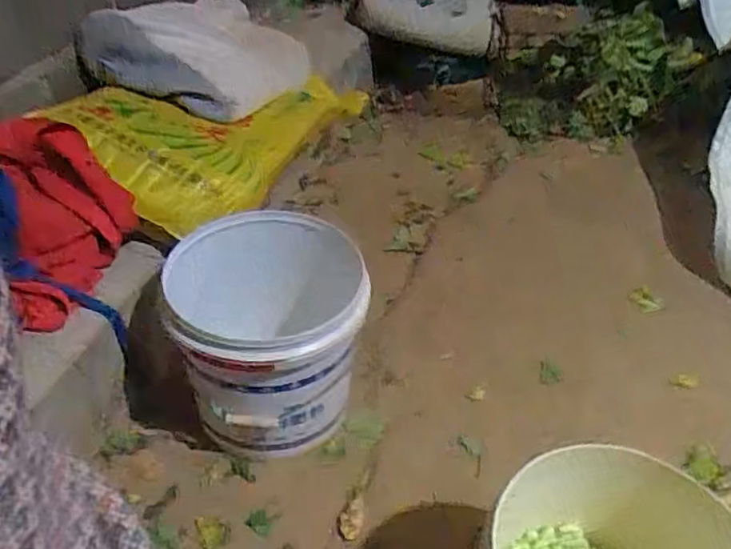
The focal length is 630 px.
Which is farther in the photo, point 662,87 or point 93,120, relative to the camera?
point 662,87

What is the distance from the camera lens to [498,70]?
5.850 feet

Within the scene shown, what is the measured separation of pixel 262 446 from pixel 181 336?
20.4cm

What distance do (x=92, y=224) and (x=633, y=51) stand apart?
150.9 centimetres

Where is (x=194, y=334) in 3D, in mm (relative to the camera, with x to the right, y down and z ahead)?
(-191, 68, 710)

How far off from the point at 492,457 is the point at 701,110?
41.87 inches

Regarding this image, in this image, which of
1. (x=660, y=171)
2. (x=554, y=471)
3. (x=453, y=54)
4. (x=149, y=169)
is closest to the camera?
(x=554, y=471)

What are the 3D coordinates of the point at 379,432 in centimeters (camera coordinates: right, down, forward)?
(2.0, 22.5, 90.3)

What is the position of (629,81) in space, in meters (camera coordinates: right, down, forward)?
(0.663, -0.485, 1.592)

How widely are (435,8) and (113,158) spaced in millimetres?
1029

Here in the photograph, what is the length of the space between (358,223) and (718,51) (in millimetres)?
1017

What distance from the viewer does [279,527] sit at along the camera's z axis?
0.799m

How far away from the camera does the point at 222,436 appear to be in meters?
0.827

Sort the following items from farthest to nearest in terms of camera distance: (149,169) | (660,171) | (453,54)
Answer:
(453,54), (660,171), (149,169)

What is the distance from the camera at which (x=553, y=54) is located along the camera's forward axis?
1.767 meters

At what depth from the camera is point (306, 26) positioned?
1.598 meters

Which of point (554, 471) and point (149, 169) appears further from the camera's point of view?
point (149, 169)

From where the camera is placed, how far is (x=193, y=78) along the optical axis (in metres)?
0.944

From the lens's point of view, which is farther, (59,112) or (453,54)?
(453,54)

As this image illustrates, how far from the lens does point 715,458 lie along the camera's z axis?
866 mm

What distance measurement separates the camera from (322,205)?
1336 mm

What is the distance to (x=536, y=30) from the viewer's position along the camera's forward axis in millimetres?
1728

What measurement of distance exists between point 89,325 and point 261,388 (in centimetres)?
24.9
